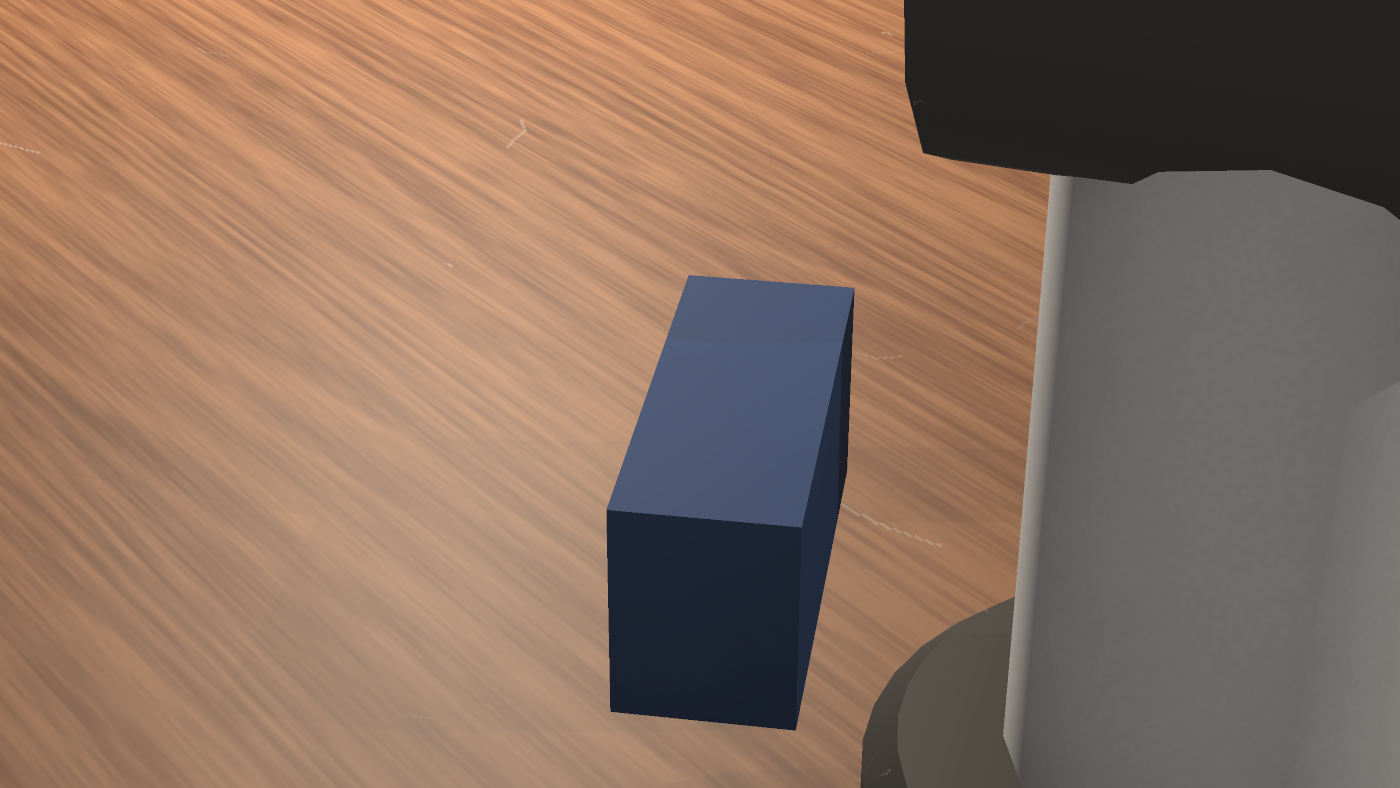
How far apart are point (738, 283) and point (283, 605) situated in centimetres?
8.6

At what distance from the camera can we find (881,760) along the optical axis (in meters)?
0.280

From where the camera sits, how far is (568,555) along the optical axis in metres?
0.375

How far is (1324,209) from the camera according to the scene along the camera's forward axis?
0.218 meters

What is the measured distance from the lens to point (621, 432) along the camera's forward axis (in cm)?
40.6

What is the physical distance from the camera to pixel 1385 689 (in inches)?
9.83

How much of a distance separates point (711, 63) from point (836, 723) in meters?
0.240

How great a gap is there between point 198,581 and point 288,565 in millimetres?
14

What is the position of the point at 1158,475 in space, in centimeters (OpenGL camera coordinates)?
(4.5, -0.8, -23.8)

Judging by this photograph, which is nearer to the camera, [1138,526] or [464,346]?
[1138,526]

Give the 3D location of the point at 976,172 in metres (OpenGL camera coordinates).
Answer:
(0.057, 0.046, -0.495)

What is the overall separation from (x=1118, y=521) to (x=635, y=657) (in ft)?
0.355

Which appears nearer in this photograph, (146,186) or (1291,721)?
(1291,721)

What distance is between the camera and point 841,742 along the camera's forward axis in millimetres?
335

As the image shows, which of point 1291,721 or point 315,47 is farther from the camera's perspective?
point 315,47

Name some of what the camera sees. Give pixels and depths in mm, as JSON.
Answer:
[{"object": "block", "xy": [730, 504], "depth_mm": 325}]

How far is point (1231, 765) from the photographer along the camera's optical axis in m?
0.251

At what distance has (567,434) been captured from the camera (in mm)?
406
